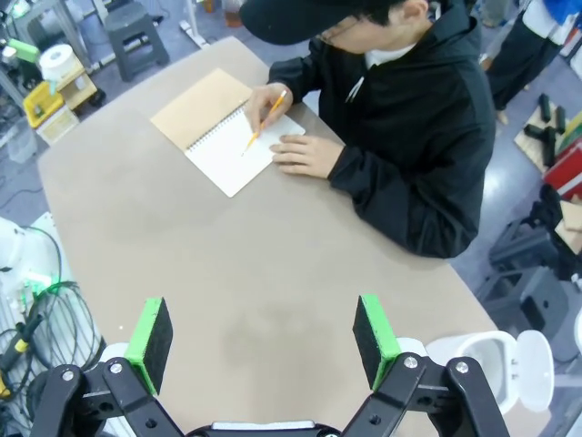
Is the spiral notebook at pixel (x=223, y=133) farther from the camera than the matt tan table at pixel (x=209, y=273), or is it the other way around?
The spiral notebook.

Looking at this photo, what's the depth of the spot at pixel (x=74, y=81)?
1562 millimeters.

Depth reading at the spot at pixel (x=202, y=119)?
667 millimeters.

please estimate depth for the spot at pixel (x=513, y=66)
1301 millimeters.

